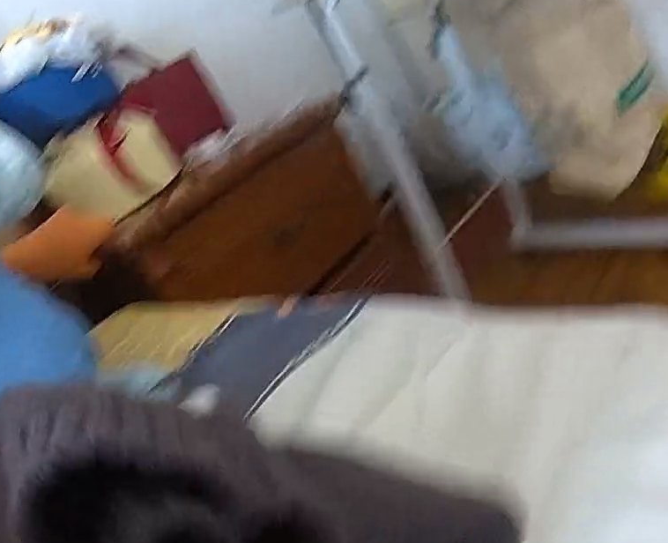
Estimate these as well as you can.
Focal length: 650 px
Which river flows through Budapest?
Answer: The Danube flows through Budapest.
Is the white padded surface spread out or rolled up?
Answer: The white padded surface is spread out.
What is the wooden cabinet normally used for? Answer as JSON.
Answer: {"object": "wooden cabinet", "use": "storing household items"}
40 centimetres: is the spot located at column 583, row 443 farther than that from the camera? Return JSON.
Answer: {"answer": false}
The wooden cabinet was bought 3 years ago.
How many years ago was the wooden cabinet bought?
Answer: The wooden cabinet was bought 3 years ago.
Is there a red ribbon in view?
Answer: Yes, there is a red ribbon on a pale yellow item at the upper left.
